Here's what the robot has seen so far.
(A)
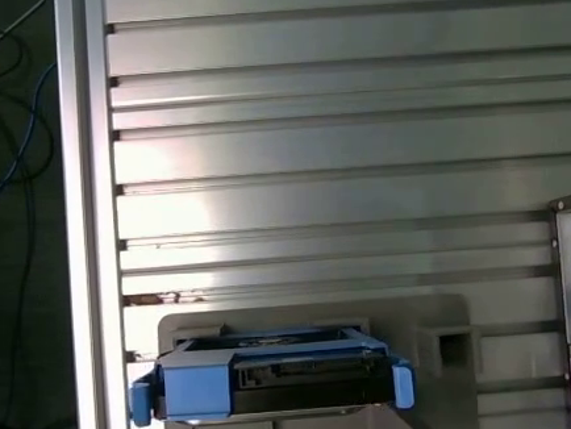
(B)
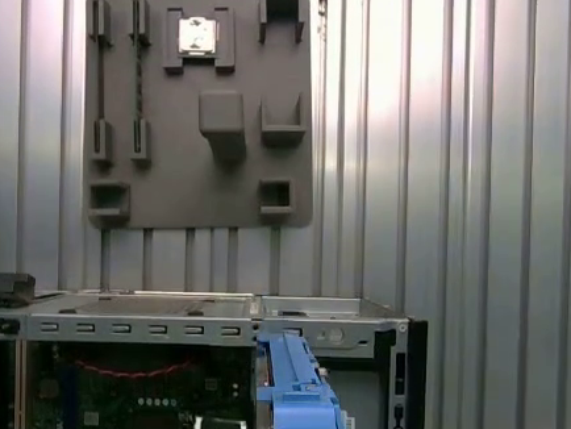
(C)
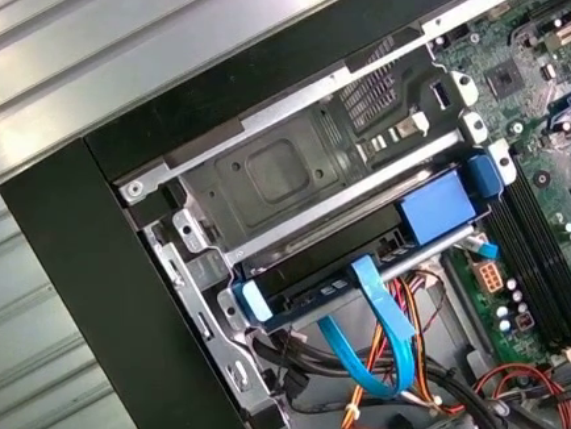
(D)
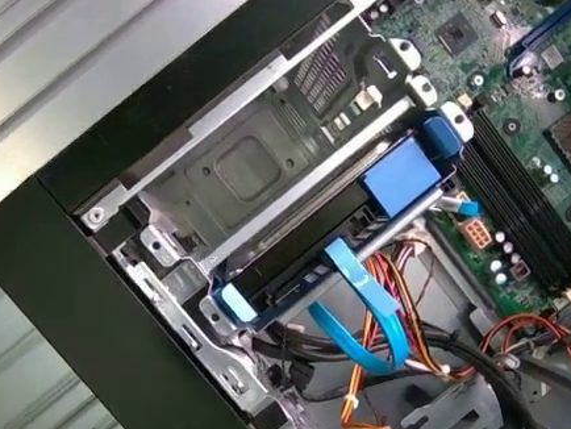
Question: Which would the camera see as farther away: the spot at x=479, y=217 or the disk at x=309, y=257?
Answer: the spot at x=479, y=217

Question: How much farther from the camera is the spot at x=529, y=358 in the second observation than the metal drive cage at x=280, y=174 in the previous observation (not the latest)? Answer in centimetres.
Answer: 13.5 cm

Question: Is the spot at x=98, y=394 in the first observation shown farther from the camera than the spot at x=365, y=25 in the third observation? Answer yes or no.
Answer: yes

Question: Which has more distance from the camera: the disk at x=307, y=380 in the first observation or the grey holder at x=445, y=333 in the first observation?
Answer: the grey holder

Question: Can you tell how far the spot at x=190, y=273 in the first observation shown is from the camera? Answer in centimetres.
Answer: 36.8 cm

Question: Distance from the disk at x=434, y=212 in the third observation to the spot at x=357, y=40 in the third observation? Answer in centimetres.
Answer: 7.3 cm

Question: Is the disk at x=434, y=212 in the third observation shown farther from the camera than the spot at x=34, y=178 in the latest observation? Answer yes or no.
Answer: yes

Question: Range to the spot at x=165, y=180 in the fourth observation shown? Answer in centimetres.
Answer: 35.0 cm

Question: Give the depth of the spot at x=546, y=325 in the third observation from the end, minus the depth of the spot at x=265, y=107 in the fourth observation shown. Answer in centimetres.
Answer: 13.7 cm

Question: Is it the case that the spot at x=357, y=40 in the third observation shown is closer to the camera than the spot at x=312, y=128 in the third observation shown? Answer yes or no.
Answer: yes

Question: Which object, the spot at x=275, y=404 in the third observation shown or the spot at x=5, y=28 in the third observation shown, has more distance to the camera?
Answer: the spot at x=5, y=28 in the third observation shown

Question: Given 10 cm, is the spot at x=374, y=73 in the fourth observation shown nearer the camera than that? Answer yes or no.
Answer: no

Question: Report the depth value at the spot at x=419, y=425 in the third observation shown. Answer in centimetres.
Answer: 35.7 cm

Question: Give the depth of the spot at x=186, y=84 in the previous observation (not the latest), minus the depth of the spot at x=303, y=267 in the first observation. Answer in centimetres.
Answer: -18.5 cm

